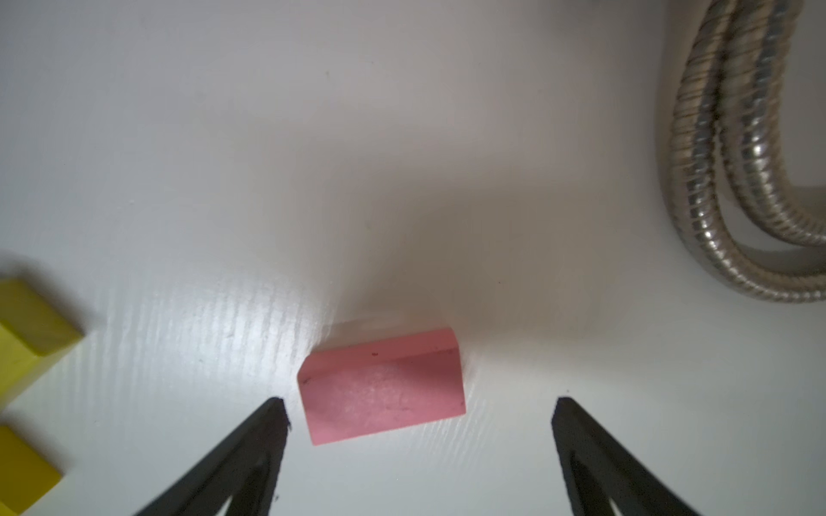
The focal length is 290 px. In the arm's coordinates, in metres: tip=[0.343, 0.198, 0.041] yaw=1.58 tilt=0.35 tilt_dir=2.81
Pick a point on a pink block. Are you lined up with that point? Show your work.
Pink block: pixel (382, 386)
Spot straight below the gripper: (410, 396)
Offset right in the image ≈ -0.011 m
Offset up in the image ≈ 0.004 m
Image right, in the arm's axes = (cos(yaw), sin(yaw)) = (cos(1.58), sin(1.58)) = (-0.009, 1.000)
Image up, in the arm's axes = (-sin(yaw), cos(yaw)) = (-1.000, -0.009)
Move = offset right * image right + offset up * image up = -0.011 * (-0.009, 1.000) + 0.004 * (-1.000, -0.009) = (-0.004, -0.011) m
New position = tip + move = (0.343, 0.198) + (-0.004, -0.011) = (0.339, 0.187) m
Distance to move = sqrt((-0.004)^2 + (-0.011)^2) = 0.012 m
Lined up (within 0.02 m)? 0.012 < 0.02, so yes
